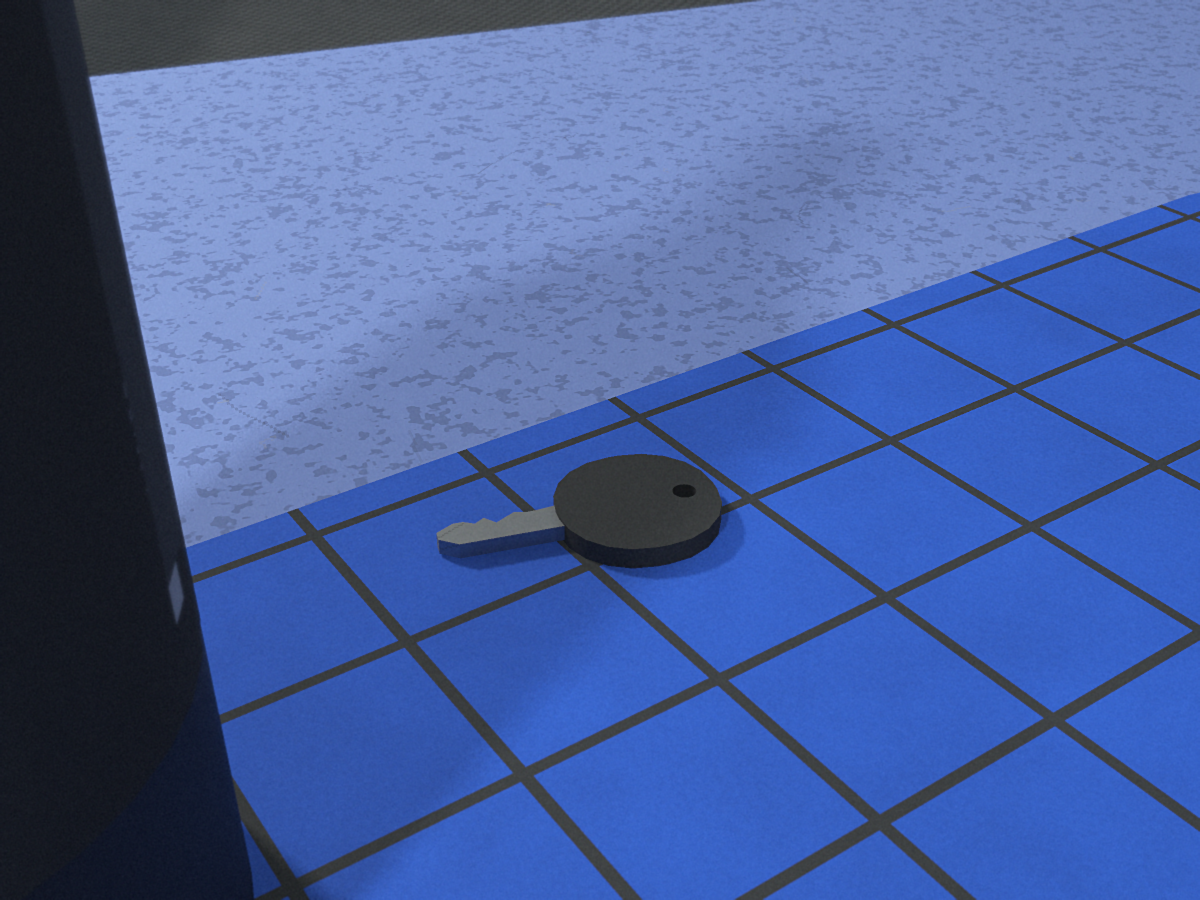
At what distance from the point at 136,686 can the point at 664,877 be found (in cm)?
7.3

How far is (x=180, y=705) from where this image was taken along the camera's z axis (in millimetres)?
135

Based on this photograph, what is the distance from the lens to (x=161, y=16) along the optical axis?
2.767 m

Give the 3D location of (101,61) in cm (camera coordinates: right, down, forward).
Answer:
(-89.5, -69.7, 251.9)

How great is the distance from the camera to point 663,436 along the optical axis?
0.839 ft

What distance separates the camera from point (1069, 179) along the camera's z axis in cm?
36.4

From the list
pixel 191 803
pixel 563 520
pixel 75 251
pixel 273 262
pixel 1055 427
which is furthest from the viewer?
pixel 273 262

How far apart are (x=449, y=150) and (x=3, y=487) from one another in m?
0.294

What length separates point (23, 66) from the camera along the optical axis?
0.100 metres

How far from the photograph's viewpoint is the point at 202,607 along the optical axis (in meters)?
0.215

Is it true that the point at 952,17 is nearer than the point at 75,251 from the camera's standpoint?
No

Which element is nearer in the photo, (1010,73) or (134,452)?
(134,452)

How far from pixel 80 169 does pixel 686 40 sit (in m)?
0.387

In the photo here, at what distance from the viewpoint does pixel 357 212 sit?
0.349m

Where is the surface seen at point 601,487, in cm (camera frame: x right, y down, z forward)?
(0.0, 0.6, 23.5)

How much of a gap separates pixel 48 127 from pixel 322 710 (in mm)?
109

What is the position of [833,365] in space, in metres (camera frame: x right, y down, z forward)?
(0.046, -0.017, 0.278)

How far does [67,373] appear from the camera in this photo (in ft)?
0.359

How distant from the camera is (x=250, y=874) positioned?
16.8 cm

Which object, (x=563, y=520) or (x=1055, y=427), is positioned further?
(x=1055, y=427)

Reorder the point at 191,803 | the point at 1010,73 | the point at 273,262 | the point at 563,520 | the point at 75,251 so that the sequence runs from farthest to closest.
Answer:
the point at 1010,73 > the point at 273,262 > the point at 563,520 > the point at 191,803 > the point at 75,251

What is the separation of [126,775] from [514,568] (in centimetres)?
10.1

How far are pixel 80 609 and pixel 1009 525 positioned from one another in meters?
0.160
